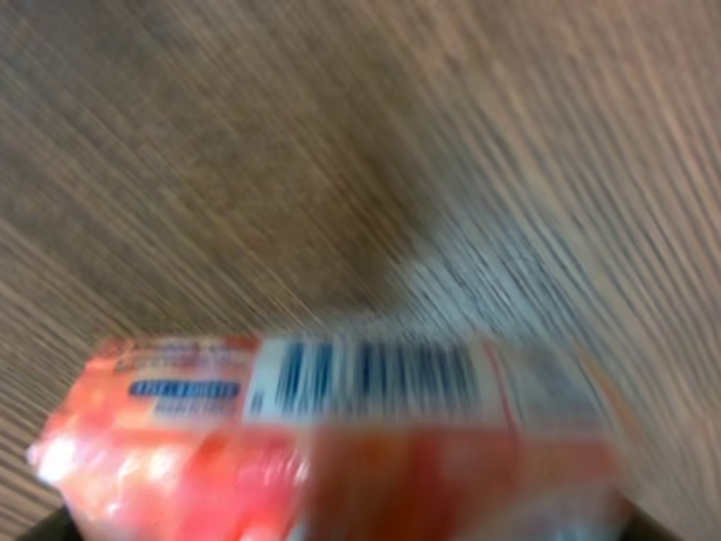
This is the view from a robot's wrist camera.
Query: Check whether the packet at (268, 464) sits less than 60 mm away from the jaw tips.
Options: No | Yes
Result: Yes
